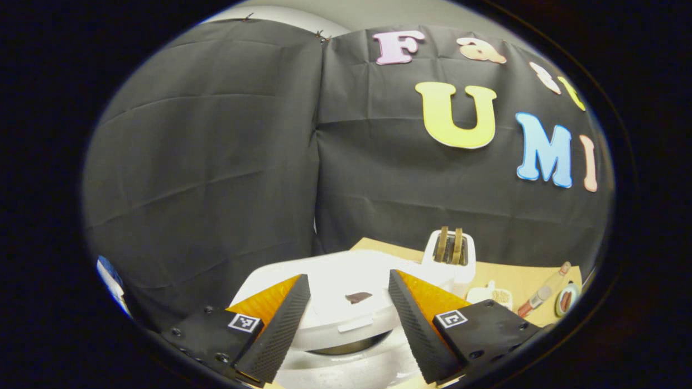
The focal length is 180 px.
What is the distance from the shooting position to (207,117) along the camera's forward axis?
0.469m

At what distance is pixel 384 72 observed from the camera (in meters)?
0.653

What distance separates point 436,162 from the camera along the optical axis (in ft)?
2.029

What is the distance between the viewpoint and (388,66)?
63.3 centimetres

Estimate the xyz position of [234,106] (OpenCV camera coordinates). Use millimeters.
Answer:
(-465, -419, 553)

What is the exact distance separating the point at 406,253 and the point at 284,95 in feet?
3.311

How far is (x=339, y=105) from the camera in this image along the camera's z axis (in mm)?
819

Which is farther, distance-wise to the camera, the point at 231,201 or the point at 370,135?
the point at 370,135

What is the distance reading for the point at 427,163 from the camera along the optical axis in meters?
0.639

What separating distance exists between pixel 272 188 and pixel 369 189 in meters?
0.453

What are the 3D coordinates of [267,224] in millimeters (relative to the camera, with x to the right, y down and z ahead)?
(-382, 164, 790)

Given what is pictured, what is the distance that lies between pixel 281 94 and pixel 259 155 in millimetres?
371

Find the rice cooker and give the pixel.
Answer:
(346,307)

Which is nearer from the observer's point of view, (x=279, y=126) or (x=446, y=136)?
(x=446, y=136)

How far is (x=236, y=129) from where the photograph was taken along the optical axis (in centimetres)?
59.4

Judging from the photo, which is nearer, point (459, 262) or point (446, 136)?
point (459, 262)

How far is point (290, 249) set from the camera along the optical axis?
919 millimetres

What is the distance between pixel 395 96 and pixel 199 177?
2.921ft
